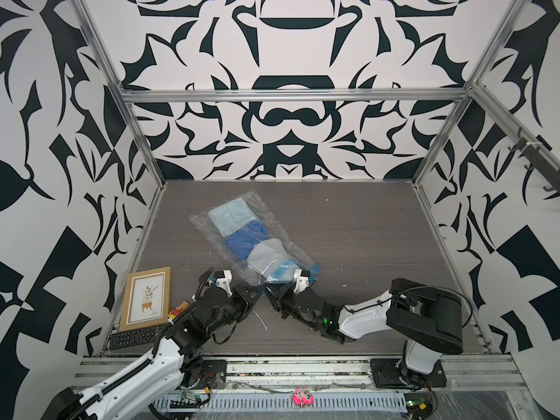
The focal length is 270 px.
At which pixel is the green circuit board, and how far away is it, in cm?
(419, 406), 71.7 cm
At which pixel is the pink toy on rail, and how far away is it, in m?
(300, 396), 0.712 m
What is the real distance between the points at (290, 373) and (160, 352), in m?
0.39
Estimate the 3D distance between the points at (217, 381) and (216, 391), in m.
0.02
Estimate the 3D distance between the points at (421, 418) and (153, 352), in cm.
68.3
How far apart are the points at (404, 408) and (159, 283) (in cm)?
80.7
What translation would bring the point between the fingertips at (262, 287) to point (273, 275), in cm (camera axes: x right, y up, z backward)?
3.1, 3.3, -0.8
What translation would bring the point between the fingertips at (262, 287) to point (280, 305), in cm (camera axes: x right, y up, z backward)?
5.2, -2.5, 8.8
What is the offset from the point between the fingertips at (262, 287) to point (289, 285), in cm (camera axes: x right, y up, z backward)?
7.7, 2.6, 7.3
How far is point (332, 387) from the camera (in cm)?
73.8
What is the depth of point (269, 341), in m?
0.82
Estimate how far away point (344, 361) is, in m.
0.79
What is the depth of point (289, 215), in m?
1.12
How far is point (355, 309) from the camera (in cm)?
60.1
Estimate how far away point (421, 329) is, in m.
0.46
